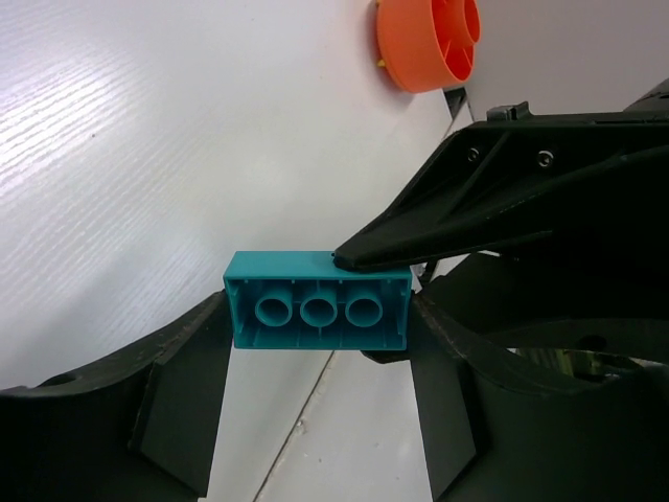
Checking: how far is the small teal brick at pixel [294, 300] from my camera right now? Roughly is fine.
Roughly 6 in
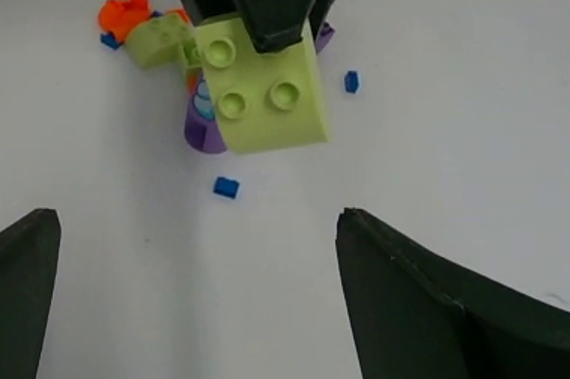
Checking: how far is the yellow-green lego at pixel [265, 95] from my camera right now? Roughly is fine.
Roughly 7 in
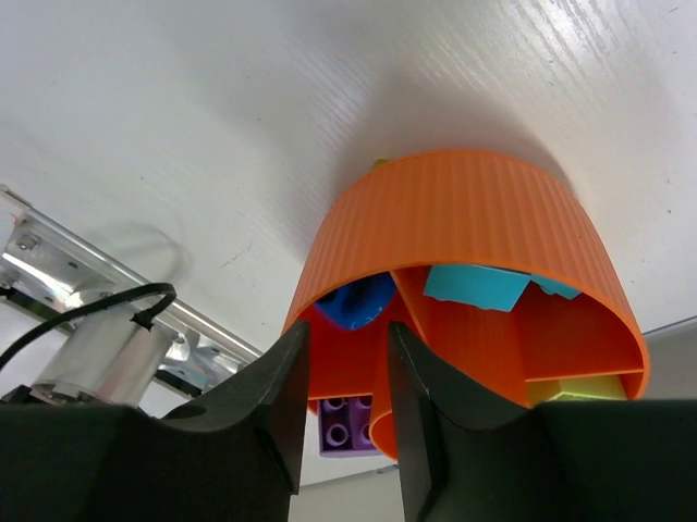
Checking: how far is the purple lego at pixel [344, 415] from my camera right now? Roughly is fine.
Roughly 8 in
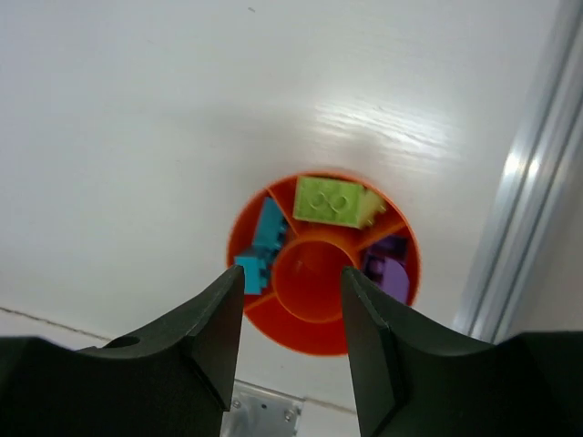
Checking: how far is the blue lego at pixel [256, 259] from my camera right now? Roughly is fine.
Roughly 11 in
